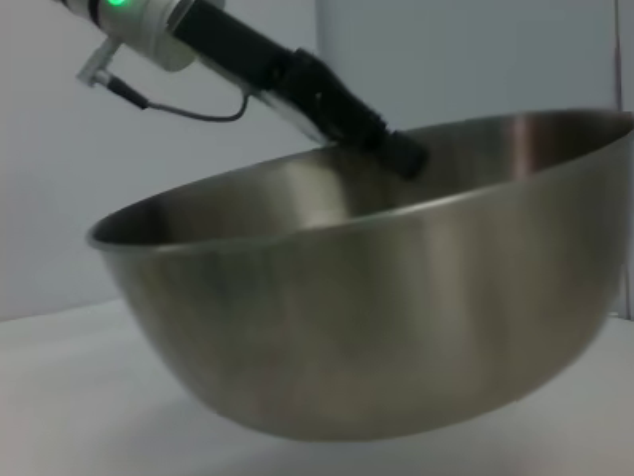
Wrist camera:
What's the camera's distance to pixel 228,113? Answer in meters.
Approximately 0.943 m.
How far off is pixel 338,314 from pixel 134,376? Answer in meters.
Approximately 0.385 m.
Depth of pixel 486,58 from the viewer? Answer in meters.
Approximately 0.792 m.
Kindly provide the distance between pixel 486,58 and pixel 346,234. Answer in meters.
Approximately 0.533 m.
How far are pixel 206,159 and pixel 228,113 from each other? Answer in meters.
Approximately 0.051 m.
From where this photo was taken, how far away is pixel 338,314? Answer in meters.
Approximately 0.306 m.
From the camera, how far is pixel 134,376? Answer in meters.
Approximately 0.662 m.
